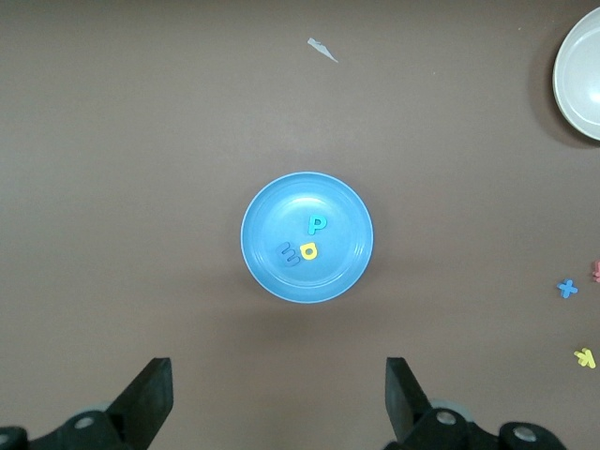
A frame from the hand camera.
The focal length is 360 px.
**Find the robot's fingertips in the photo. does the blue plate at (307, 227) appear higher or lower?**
Higher

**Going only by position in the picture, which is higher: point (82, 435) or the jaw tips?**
The jaw tips

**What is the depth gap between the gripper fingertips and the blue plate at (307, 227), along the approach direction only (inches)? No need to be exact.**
16 inches

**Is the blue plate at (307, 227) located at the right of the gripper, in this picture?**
Yes

